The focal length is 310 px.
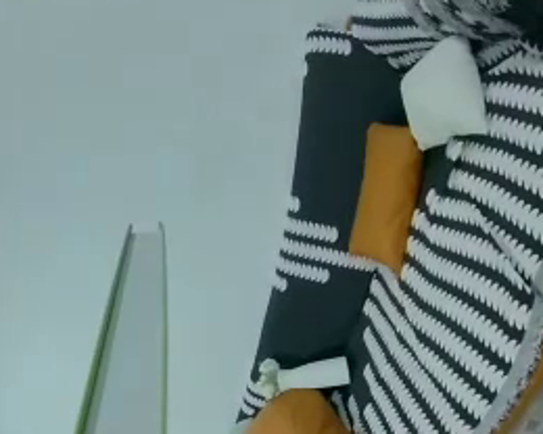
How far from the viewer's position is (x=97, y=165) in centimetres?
97.0

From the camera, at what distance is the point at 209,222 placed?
3.562 ft

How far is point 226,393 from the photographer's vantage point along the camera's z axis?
125.7 cm

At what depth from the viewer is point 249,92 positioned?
103.3 cm

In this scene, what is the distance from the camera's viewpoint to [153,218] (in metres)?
1.044

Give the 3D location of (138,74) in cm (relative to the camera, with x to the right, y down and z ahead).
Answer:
(-36.8, -46.8, 94.9)

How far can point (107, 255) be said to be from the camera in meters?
1.035

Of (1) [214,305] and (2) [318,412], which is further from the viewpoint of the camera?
(1) [214,305]

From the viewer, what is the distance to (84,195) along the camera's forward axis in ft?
3.200

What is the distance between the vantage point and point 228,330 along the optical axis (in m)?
1.188

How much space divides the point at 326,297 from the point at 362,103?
0.600m

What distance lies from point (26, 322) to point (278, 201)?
3.730 ft

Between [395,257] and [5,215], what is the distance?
1302 mm

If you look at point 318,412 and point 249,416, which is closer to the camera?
point 318,412

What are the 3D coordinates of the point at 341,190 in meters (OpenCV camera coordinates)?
(0.209, -0.079, 1.047)

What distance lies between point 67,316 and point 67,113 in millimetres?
789

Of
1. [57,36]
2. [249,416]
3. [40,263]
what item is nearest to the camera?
[57,36]

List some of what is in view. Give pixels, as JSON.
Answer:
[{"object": "book", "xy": [126, 412]}]
